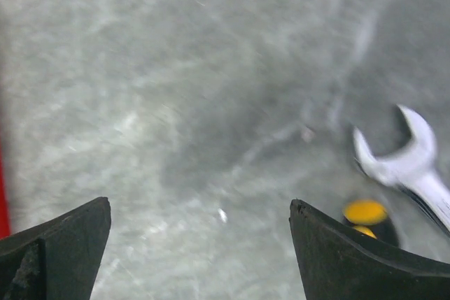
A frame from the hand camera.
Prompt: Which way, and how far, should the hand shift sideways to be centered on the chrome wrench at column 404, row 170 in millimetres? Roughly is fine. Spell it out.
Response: one hundred fifteen millimetres to the right

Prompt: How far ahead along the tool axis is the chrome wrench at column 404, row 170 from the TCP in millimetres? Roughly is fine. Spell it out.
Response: twenty-seven millimetres

